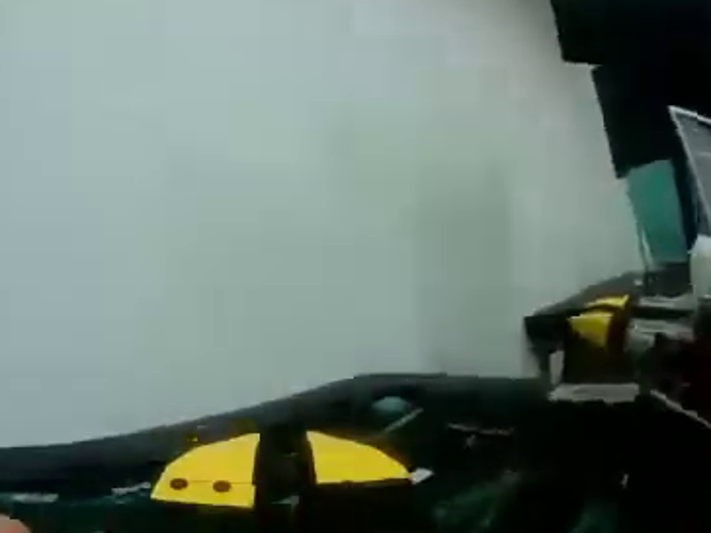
> Pick the farther one: the spot at (131, 385) or the spot at (374, 43). Answer in a sentence.
The more distant is the spot at (374, 43).
> What's the camera depth reading for the spot at (127, 24)? Tell me briefly.
22.5 in, roughly.
> Estimate the depth separation of the spot at (540, 338) relative to the spot at (102, 47). Tell me briefly.
About 29.0 in.
